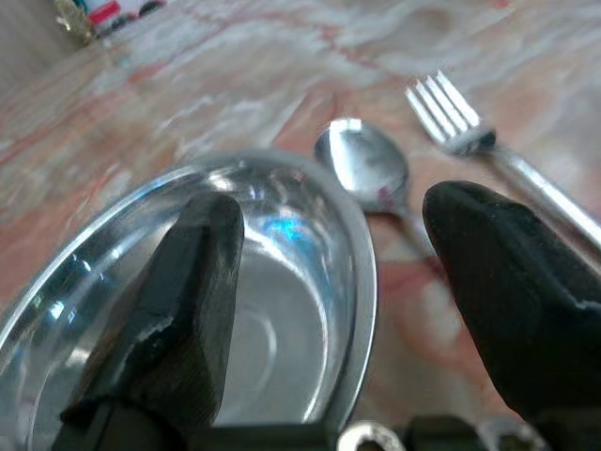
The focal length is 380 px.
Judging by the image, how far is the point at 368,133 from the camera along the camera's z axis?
0.16 meters

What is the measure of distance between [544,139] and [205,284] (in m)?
0.15

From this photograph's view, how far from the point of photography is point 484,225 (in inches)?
2.88

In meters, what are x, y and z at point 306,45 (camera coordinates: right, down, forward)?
(0.006, -0.159, 0.343)

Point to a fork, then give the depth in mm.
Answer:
(452,116), 180 mm

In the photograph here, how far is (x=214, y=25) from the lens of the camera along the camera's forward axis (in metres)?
0.54

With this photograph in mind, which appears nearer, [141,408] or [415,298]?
[141,408]

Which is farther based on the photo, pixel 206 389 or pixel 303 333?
pixel 303 333

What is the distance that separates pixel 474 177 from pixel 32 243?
0.29 metres

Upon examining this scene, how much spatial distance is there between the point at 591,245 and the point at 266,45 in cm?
35.4

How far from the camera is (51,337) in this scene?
147 millimetres

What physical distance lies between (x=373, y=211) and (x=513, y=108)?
0.09 meters

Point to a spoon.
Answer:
(363, 168)

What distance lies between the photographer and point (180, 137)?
0.30 meters

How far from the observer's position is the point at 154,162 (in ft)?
0.95

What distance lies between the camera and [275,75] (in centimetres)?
31.8

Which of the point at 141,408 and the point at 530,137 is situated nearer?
the point at 141,408

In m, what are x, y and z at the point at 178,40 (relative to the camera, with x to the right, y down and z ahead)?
(-0.184, -0.273, 0.571)

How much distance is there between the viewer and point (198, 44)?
1.646ft
